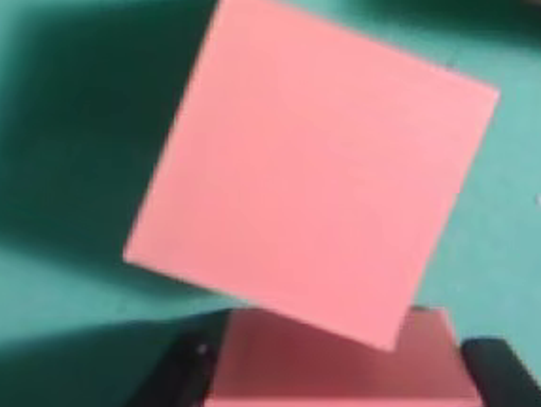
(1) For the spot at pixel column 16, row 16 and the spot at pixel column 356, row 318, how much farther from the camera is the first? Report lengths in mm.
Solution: Close to 22 mm.
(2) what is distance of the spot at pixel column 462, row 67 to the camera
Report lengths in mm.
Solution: 125 mm, roughly.
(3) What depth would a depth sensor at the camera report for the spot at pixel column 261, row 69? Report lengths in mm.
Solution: Maybe 93 mm.
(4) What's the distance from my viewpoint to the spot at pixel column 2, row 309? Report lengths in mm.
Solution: 129 mm.
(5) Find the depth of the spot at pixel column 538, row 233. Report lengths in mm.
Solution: 130 mm or so.
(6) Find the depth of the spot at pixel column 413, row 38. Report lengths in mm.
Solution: Roughly 123 mm.
